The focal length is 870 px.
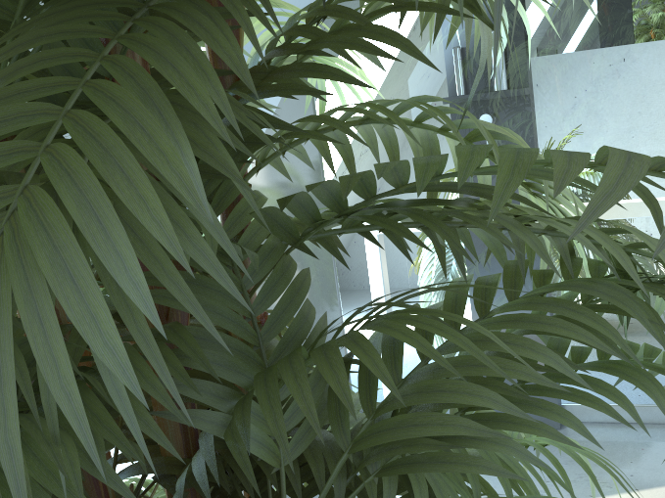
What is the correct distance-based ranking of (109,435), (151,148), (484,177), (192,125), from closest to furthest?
(151,148), (109,435), (192,125), (484,177)

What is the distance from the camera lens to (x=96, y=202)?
0.33m

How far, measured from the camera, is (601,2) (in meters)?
1.55

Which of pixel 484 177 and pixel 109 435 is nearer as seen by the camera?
pixel 109 435

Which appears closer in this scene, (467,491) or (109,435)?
(109,435)

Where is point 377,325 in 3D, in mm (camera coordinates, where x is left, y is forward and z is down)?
(-24, 466, 41)

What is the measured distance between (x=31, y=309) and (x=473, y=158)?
200mm

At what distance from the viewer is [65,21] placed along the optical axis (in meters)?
0.43

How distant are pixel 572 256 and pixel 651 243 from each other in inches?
4.9

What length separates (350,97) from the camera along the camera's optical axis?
1.78 metres

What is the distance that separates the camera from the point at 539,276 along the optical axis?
62 centimetres

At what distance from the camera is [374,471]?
1.87 ft

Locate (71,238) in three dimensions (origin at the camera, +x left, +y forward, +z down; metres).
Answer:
(0.09, 0.32, 0.00)

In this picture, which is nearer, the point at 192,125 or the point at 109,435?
the point at 109,435

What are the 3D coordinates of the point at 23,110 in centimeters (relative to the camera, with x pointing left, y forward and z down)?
(13, 37, -6)

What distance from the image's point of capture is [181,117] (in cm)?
47

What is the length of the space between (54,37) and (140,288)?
15cm

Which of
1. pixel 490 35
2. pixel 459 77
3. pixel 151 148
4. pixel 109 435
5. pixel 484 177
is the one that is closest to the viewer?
pixel 151 148

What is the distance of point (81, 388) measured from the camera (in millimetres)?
469

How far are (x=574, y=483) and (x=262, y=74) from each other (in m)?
1.40

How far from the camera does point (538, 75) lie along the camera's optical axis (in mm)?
1623

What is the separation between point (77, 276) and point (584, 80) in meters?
1.43

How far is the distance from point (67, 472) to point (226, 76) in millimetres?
313
